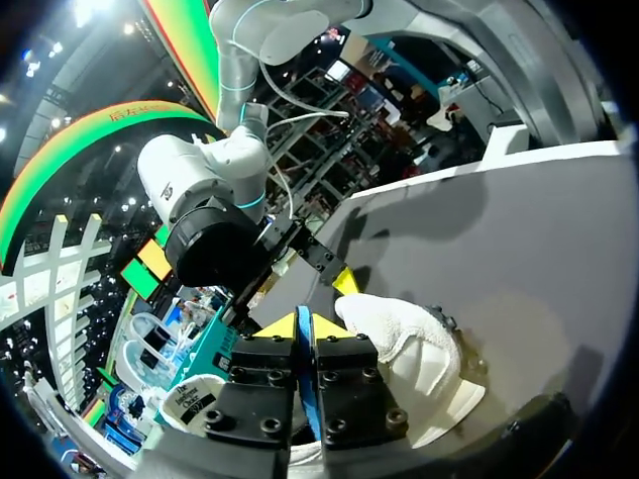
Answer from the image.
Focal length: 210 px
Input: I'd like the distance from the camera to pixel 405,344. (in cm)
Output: I'd say 9cm.
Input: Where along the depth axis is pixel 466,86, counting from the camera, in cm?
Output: 60cm.
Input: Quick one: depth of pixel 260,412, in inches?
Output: I'd say 2in.
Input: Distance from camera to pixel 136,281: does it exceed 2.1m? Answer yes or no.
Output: Yes.
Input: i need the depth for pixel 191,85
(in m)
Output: Approximately 3.18m.
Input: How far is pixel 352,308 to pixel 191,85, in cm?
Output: About 544cm.
